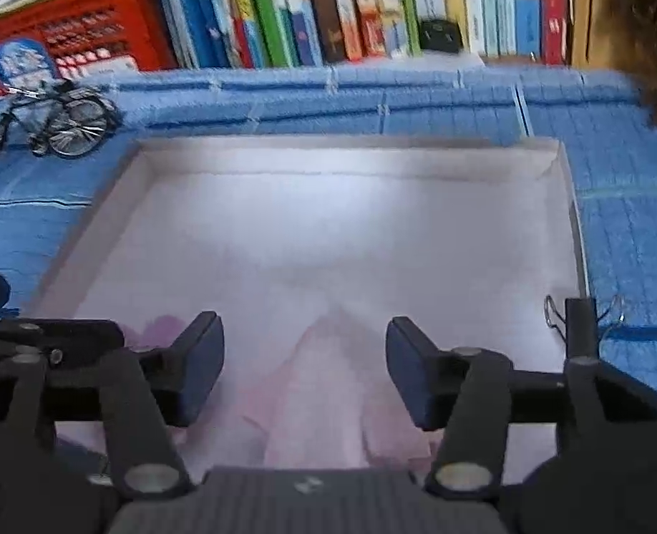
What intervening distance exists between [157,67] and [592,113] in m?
0.380

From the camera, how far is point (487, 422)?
7.3 cm

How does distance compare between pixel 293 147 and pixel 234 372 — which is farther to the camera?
pixel 293 147

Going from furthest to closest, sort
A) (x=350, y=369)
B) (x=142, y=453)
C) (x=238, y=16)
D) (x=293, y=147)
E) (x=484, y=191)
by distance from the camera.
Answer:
(x=238, y=16), (x=293, y=147), (x=484, y=191), (x=350, y=369), (x=142, y=453)

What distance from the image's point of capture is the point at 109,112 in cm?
44.9

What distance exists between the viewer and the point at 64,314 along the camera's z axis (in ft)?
0.979

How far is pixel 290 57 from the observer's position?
471 millimetres

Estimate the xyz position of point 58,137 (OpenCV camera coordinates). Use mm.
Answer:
(-256, -117, 448)

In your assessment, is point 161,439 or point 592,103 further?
point 592,103

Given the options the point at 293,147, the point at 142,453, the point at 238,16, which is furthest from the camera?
the point at 238,16

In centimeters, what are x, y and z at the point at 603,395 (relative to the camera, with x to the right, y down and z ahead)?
(4.6, 2.3, 8.0)

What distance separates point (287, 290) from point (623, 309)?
0.183 meters

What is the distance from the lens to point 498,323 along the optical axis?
10.16 inches

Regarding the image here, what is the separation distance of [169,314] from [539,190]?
231mm

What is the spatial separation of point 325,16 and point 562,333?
34.7 centimetres

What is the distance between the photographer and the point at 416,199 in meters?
0.322

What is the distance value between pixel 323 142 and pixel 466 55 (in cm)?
20.8

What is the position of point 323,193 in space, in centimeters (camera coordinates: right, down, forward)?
(-0.3, -4.7, 33.9)

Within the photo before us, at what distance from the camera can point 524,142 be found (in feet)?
0.994

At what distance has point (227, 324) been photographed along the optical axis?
28.7cm

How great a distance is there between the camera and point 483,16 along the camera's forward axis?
421mm

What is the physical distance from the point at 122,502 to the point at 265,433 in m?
0.166

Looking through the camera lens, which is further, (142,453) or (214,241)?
(214,241)
